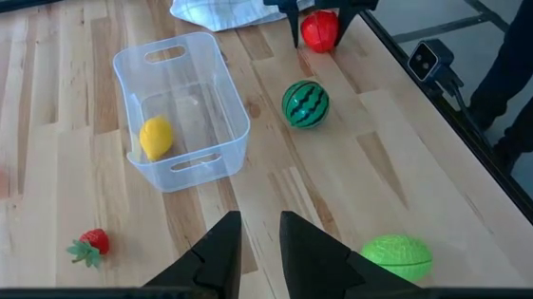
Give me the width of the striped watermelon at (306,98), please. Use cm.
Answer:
about 5.9 cm
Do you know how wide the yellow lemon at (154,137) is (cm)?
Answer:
about 4.4 cm
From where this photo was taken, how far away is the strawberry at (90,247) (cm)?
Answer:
about 33.1 cm
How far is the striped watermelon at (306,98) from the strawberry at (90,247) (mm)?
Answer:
about 310 mm
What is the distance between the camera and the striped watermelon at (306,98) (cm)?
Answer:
about 39.5 cm
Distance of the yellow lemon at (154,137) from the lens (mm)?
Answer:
about 393 mm
